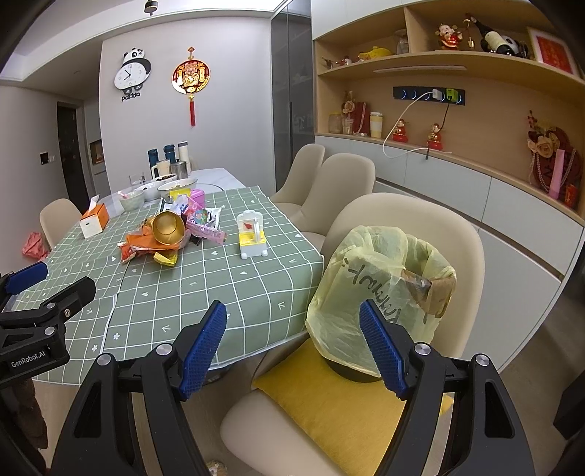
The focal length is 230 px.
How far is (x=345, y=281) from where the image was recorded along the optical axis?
1.081ft

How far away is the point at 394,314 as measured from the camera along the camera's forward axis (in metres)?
0.289

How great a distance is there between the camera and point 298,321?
1.304 feet

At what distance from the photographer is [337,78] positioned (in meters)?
1.357

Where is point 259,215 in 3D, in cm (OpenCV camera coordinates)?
(-7.1, -5.0, 48.6)

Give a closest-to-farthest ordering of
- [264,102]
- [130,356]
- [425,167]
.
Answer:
[130,356] < [425,167] < [264,102]

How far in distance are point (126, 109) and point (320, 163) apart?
1920mm

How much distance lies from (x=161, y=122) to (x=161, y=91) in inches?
12.87

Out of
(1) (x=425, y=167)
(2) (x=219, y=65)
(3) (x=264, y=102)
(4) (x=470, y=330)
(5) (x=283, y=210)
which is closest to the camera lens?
(4) (x=470, y=330)

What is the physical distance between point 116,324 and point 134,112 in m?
2.195

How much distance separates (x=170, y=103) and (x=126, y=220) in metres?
1.650

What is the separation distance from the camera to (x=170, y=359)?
0.068 m

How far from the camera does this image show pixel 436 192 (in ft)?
2.591

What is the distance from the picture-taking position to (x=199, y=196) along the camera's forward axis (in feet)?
1.924

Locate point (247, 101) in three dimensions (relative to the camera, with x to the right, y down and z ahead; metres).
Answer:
(-0.450, -1.377, 1.972)

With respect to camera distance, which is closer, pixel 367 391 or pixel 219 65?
pixel 367 391

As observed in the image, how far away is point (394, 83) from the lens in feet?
3.450

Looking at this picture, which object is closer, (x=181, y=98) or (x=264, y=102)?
(x=181, y=98)

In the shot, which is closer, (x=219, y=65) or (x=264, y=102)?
(x=219, y=65)

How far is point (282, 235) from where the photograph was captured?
544 mm

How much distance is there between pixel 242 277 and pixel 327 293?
0.510ft

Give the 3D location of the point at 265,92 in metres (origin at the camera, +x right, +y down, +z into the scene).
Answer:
(-0.275, -1.509, 1.989)

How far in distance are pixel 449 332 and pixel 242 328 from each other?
0.419 metres
